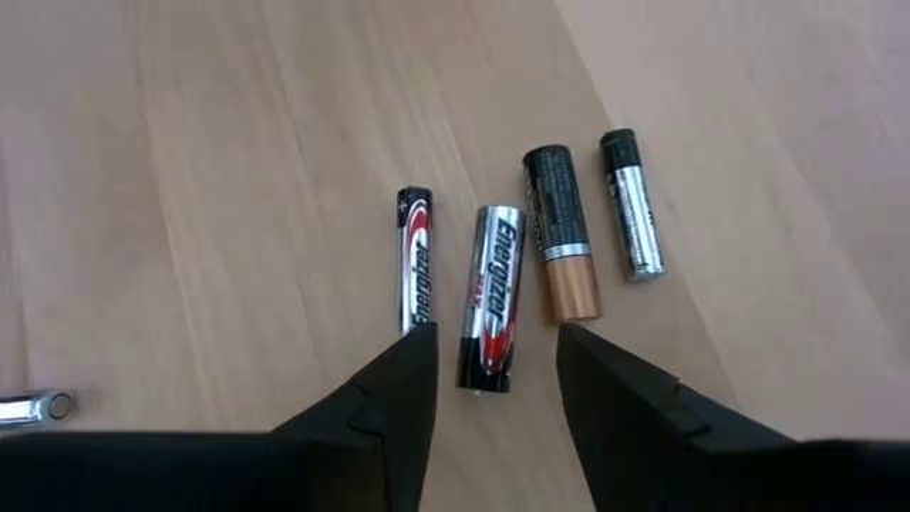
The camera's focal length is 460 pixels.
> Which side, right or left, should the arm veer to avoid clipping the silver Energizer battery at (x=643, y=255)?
Left.
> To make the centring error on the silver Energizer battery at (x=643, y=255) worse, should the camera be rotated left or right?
Left.
